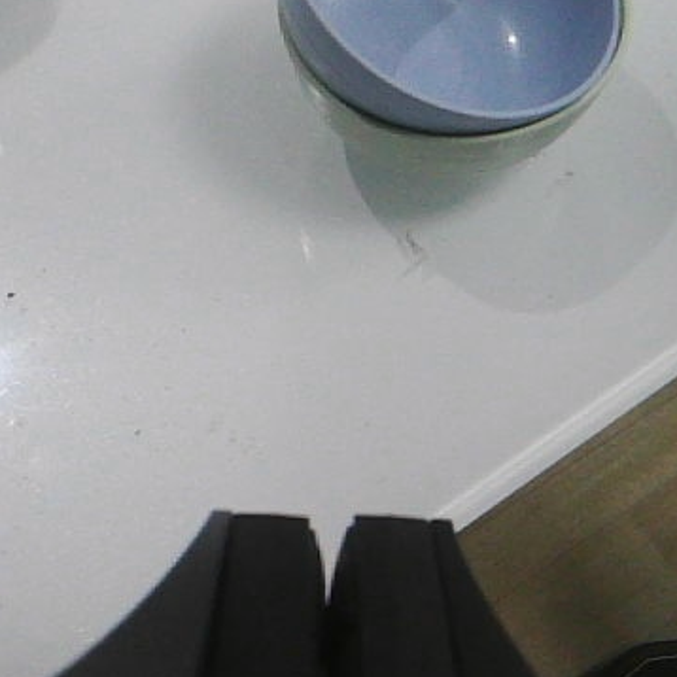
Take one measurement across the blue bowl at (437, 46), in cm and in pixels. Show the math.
Actual span ≈ 11.9 cm
Edges: (295, 47), (615, 47)
Span in pixels = 615 - 295 = 320 px
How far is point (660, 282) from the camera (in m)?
0.371
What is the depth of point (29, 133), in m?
0.401
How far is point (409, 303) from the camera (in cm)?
36.8
